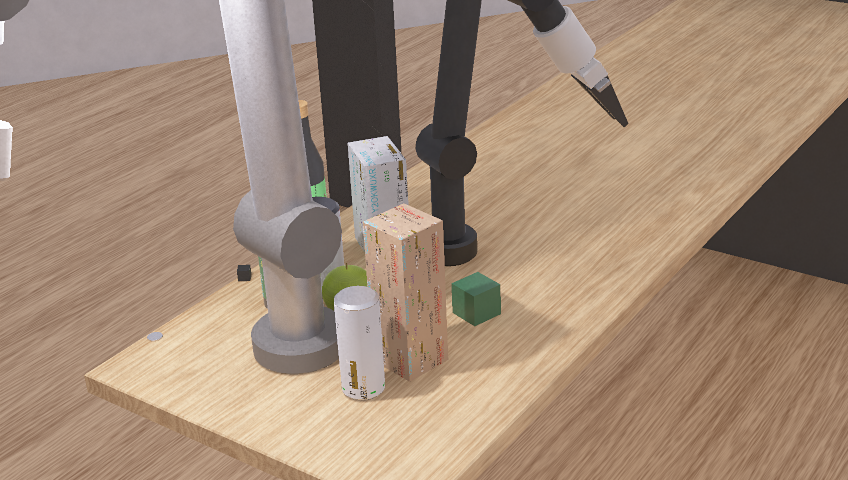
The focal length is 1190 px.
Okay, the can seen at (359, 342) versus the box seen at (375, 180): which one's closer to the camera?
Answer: The can
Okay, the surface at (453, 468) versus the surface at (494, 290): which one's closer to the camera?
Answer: The surface at (453, 468)
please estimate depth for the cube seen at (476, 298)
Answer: Approx. 1.55 metres
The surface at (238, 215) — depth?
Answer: Approx. 1.45 metres
